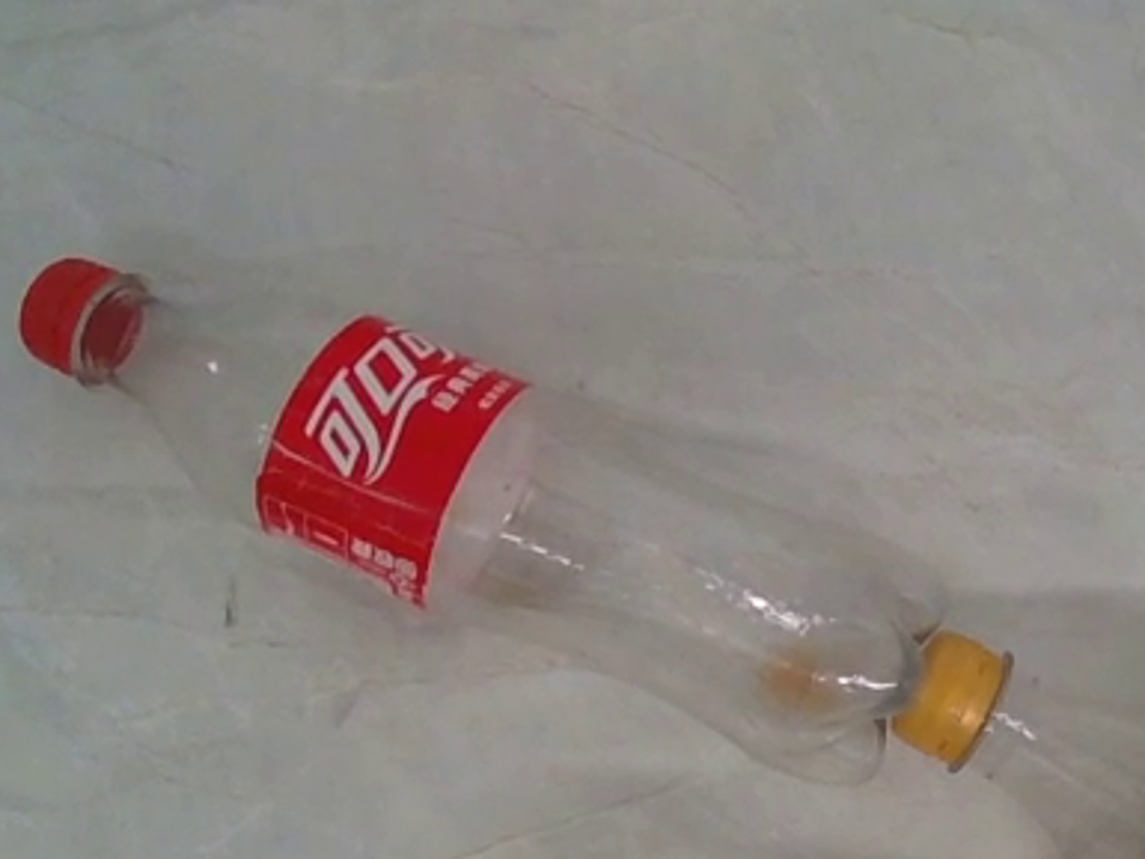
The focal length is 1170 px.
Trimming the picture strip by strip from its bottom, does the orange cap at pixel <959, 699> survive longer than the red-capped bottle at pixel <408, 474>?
no

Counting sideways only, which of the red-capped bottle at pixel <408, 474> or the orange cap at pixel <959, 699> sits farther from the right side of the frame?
the red-capped bottle

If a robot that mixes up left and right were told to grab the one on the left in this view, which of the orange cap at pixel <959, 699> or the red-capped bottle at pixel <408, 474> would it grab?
the orange cap

